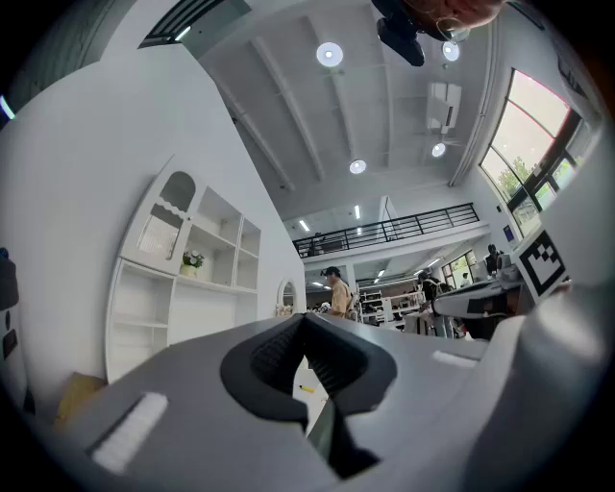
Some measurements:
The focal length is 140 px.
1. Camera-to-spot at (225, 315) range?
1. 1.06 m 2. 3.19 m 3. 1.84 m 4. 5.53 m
1.
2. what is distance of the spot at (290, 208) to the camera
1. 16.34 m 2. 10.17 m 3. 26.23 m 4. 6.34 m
4.
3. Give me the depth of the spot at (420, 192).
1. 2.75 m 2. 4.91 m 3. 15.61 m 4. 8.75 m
2.
